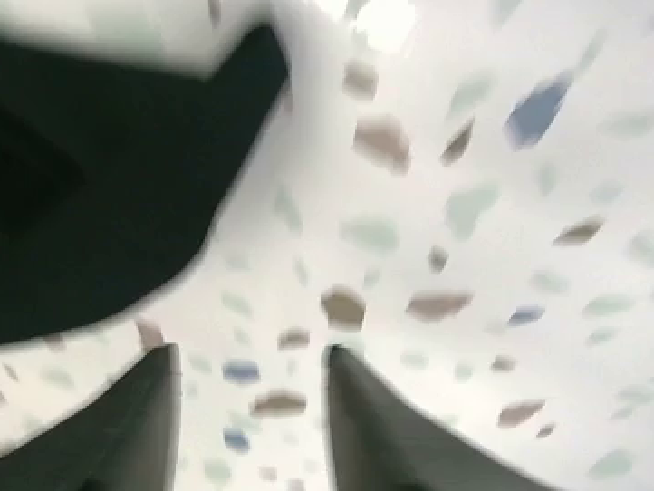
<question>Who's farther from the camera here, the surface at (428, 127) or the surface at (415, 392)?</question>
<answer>The surface at (415, 392).</answer>
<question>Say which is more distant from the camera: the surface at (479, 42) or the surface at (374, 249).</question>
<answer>The surface at (374, 249).</answer>
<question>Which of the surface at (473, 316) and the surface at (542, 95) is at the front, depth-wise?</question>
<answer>The surface at (542, 95).</answer>
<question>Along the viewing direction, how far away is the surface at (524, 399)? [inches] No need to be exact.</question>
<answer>~12 inches.</answer>
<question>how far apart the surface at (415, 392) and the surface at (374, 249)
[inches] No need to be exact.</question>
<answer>~3 inches.</answer>
